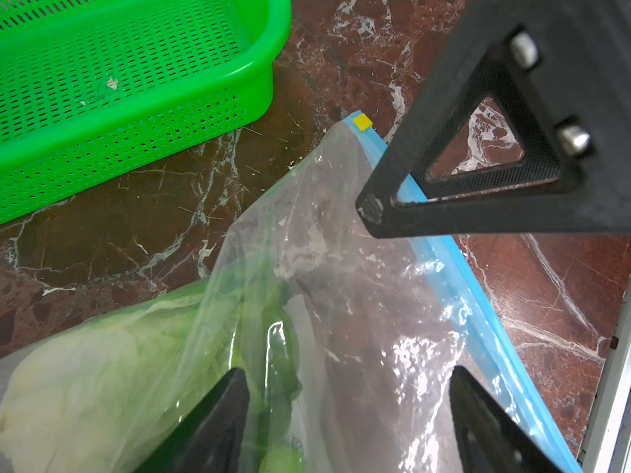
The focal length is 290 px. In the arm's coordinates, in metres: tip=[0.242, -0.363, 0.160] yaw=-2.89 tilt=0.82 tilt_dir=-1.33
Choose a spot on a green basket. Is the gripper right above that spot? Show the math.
Green basket: pixel (104, 64)
Going straight down, the gripper lands at: (348, 352)
Offset right in the image ~ -0.263 m
Offset up in the image ~ 0.268 m
Image right, in the arm's axes = (cos(yaw), sin(yaw)) = (cos(-2.89), sin(-2.89)) = (-0.969, -0.249)
Image up, in the arm's axes = (-sin(yaw), cos(yaw)) = (0.249, -0.969)
Move = offset right * image right + offset up * image up = -0.263 * (-0.969, -0.249) + 0.268 * (0.249, -0.969) = (0.322, -0.194) m
New position = tip + move = (0.242, -0.363) + (0.322, -0.194) = (0.564, -0.557) m
Length of the move = sqrt(0.322**2 + (-0.194)**2) = 0.376 m
Lined up (within 0.02 m)? 0.376 >= 0.02, so no
